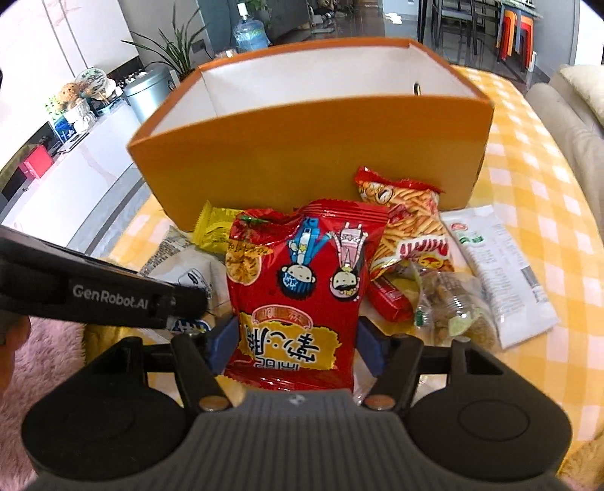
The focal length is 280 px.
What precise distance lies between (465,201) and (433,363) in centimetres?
21.1

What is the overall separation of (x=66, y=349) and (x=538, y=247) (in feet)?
1.334

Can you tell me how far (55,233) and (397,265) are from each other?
139.6 centimetres

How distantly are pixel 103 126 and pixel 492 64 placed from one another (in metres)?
2.843

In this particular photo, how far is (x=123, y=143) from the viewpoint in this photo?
3.878ft

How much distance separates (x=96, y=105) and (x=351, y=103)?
1611mm

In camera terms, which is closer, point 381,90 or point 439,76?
point 439,76

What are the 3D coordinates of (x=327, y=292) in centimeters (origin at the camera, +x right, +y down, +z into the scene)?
(1.3, 1.6, 12.2)

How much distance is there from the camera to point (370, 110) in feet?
0.570

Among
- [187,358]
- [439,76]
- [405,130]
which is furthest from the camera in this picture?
[439,76]

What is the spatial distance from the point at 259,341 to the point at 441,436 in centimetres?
10.0

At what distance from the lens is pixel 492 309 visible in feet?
0.524

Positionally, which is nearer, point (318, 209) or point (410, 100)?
point (318, 209)

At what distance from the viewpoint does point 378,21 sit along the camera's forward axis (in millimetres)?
2760

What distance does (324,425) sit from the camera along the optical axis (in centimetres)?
4.9

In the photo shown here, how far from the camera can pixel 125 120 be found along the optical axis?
45.05 inches

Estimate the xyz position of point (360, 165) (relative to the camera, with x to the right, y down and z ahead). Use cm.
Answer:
(4.9, -7.1, 21.3)

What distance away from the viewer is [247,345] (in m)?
0.133

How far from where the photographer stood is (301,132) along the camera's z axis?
0.627ft

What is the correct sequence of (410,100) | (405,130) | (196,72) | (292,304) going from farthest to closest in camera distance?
(196,72) → (405,130) → (410,100) → (292,304)

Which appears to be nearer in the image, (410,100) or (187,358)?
(187,358)

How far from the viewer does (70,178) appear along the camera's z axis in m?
0.944

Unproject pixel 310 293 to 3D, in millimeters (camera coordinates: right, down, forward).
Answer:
(5, 17, 123)
